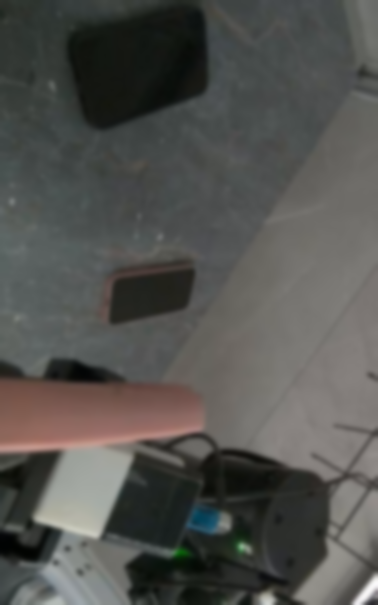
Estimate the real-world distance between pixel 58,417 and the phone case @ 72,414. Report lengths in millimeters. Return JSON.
{"value_mm": 2}
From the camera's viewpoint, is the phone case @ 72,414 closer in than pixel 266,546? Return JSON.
{"value": true}
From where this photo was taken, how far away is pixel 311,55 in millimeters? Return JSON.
{"value_mm": 679}
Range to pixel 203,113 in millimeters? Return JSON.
{"value_mm": 593}
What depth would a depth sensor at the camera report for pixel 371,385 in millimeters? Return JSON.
{"value_mm": 662}
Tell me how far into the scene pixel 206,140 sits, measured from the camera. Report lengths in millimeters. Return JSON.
{"value_mm": 615}
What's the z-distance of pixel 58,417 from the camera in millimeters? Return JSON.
{"value_mm": 71}
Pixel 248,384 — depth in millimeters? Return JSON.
{"value_mm": 764}
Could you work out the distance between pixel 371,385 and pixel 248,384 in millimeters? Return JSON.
{"value_mm": 204}
